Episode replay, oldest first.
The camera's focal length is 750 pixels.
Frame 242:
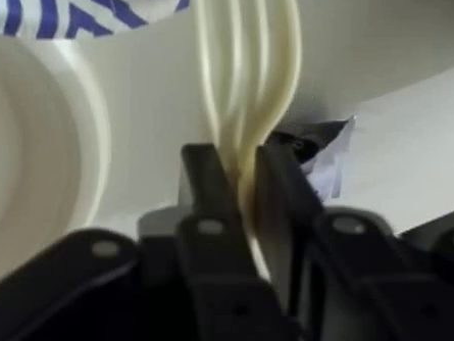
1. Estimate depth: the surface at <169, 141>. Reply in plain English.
It's roughly 32.9 centimeters from the lens.
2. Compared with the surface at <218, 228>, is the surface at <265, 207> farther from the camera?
yes
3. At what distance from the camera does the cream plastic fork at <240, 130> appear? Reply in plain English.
Roughly 17.4 centimeters.
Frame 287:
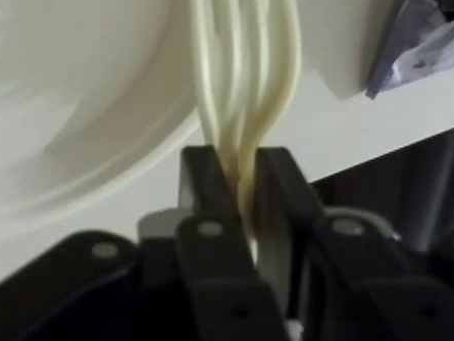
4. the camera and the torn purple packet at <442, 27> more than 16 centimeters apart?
yes
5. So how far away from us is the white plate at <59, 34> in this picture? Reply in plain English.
26.6 centimeters, roughly.
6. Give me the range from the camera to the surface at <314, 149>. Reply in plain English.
Around 40.5 centimeters.
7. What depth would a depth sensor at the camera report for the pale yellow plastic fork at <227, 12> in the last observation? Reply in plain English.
Roughly 17.5 centimeters from the viewpoint.
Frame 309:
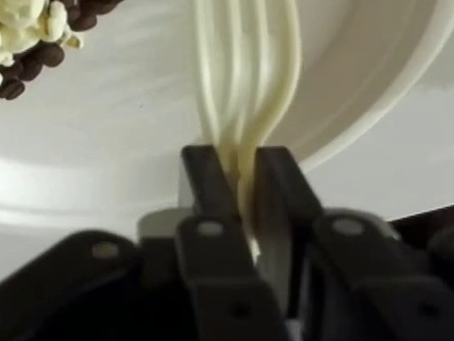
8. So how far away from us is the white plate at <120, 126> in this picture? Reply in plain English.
The camera is 29.2 centimeters from the white plate at <120, 126>.
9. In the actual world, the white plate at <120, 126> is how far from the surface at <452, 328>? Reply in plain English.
Just about 20.6 centimeters.
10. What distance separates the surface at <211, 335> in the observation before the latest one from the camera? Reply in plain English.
Maybe 9.6 centimeters.
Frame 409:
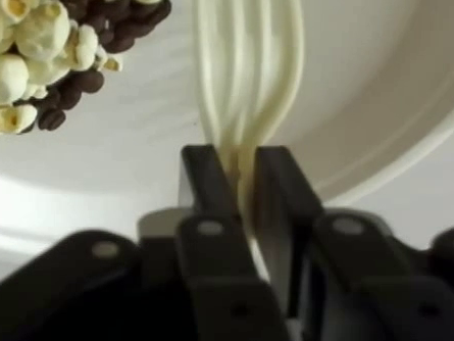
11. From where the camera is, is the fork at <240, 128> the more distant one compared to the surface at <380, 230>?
yes
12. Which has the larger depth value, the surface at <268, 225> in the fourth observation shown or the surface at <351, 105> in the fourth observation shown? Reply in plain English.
The surface at <351, 105> in the fourth observation shown is more distant.
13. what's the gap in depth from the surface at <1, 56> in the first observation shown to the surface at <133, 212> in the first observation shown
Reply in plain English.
The surface at <133, 212> in the first observation shown is 10.3 centimeters farther back.
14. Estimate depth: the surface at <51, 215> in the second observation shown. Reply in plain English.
About 31.9 centimeters.
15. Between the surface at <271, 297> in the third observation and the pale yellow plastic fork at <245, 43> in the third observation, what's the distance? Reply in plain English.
Around 8.5 centimeters, point to point.
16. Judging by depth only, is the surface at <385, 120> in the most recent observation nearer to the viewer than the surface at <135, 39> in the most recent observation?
no
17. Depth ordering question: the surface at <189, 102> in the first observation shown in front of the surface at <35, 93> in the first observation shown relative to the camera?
no
